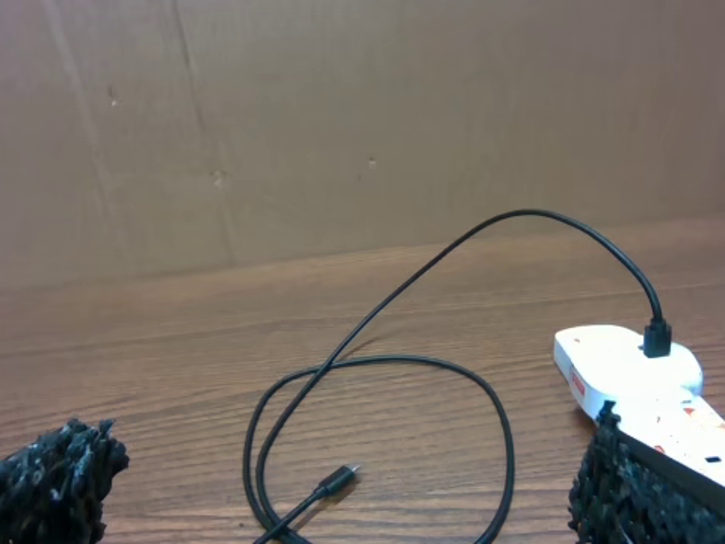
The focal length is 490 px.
<question>So how far is the spot at pixel (213, 120) from the spot at pixel (139, 454) (inches)? Round it. Reply in plain English.</question>
<answer>It comes to 15 inches.</answer>
<question>Any idea how far the spot at pixel (532, 407) is from the spot at pixel (12, 307) (inches)? Round it. Reply in plain English.</question>
<answer>Estimated: 25 inches.</answer>
<question>Please tell me the depth of the spot at pixel (213, 120) as seen from the camera. Use inches. Round it. Reply in plain English.</question>
<answer>About 23 inches from the camera.</answer>
<question>Guess how far the spot at pixel (305, 395) is from the lens. Use inches. Round it. Reply in plain English.</question>
<answer>Depth: 15 inches.</answer>
<question>The spot at pixel (139, 454): more than 30 inches from the lens or not? (Y/N)</question>
<answer>N</answer>
<question>what's the real distance the spot at pixel (538, 204) to the spot at pixel (388, 473)
Use inches. Round it. Reply in plain English.</question>
<answer>roughly 17 inches</answer>
<question>For this image, determine the depth of the spot at pixel (388, 473). Use inches. Round it. Reply in plain English.</question>
<answer>It's 12 inches away.</answer>
<question>From this vantage point, how far off is the spot at pixel (532, 407) (inches)? Round it. Reply in plain English.</question>
<answer>Close to 14 inches.</answer>
